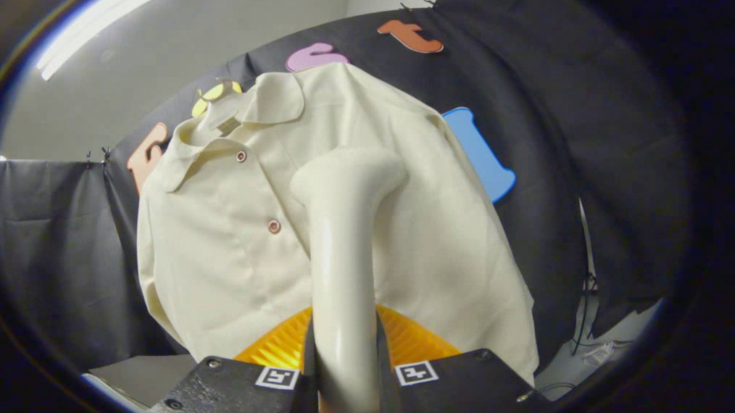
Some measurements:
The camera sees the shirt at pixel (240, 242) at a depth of 21.2 cm.
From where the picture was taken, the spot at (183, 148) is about 22.7 cm away.
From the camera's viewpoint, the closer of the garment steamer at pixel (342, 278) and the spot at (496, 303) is the garment steamer at pixel (342, 278).
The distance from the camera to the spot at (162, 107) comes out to 59.3 cm.
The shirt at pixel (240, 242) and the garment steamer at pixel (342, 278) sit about 14.9 cm from each other.
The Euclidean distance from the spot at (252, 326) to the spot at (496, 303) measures 24.1 cm.
